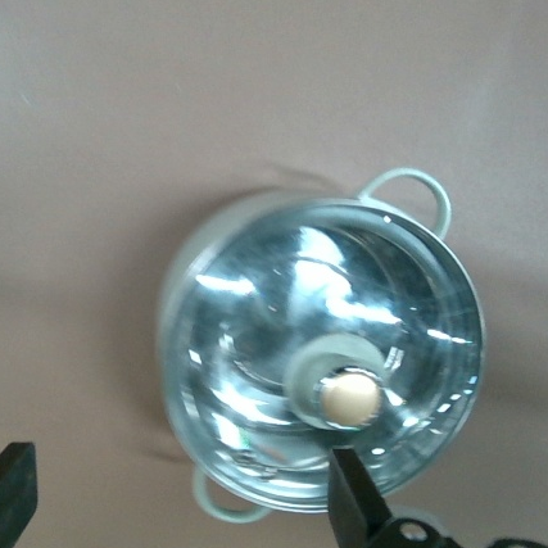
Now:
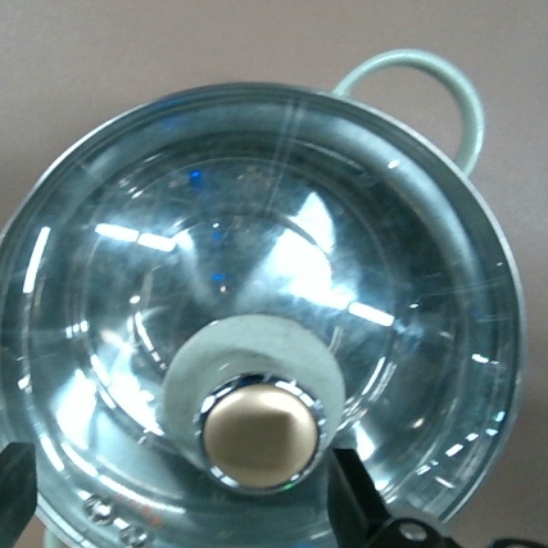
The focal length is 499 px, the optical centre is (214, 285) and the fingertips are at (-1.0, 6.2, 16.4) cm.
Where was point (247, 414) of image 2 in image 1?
[344, 389]
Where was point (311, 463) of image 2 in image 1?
[380, 411]
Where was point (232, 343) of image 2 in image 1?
[324, 350]
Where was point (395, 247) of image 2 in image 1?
[399, 277]
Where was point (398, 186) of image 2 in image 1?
[400, 245]
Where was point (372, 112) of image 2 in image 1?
[385, 209]
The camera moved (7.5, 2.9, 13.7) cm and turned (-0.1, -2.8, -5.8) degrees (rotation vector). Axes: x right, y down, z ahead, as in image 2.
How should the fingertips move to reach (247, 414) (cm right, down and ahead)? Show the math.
Same point in image 1: (344, 389)
Lens distortion: small
With the camera's turn undone = (344, 389) rotated by (0.1, 2.8, 5.8) degrees = (359, 404)
Shift in x = 359 - 247 = 112 px
Pixels from centre = 359 - 214 = 145 px
Depth = (focal length × move right - pixels from centre × move ahead) / shift = (499 × 7.5 - 145 × 13.7) / 112 = (3742.5 - 1986.5) / 112 = 1756 / 112 = 15.7 cm
Right of the camera = (x - centre x) × depth / focal length = (247 - 214) × 15.7 / 499 = 1.0 cm
Down from the camera = (y - centre y) × depth / focal length = (414 - 285) × 15.7 / 499 = 4.1 cm
Offset = (right, down, depth) - fingertips = (1.0, 4.1, 15.7) - (-1.0, 6.2, 16.4) = (2.0, -2.1, -0.7) cm
If I closed now, would that point be between the fingertips? no
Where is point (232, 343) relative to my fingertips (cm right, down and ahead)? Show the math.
Same point in image 1: (324, 350)
Lens distortion: small
With the camera's turn undone = (324, 350) rotated by (0.1, 2.8, 5.8) degrees = (343, 362)
Shift in x = 343 - 232 = 111 px
Pixels from centre = 343 - 214 = 129 px
Depth = (focal length × move right - pixels from centre × move ahead) / shift = (499 × 7.5 - 129 × 13.7) / 111 = (3742.5 - 1767.3) / 111 = 1975.2 / 111 = 17.8 cm
Right of the camera = (x - centre x) × depth / focal length = (232 - 214) × 17.8 / 499 = 0.6 cm
Down from the camera = (y - centre y) × depth / focal length = (343 - 285) × 17.8 / 499 = 2.1 cm
Offset = (right, down, depth) - fingertips = (0.6, 2.1, 17.8) - (-1.0, 6.2, 16.4) = (1.6, -4.1, 1.4) cm
If I closed now, would that point be between the fingertips? no
